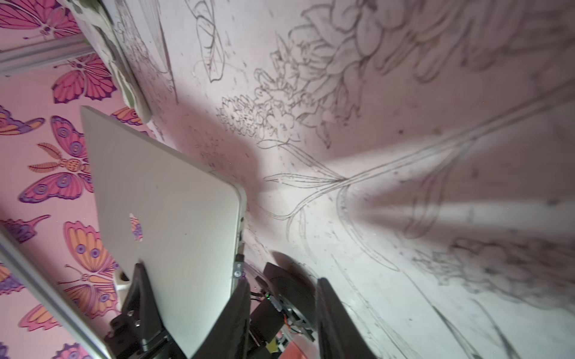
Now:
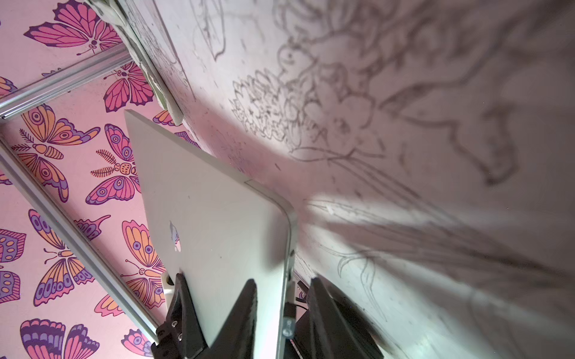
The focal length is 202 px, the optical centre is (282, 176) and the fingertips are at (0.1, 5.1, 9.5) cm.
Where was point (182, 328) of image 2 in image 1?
[140, 315]
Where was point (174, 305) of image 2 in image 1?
[130, 296]
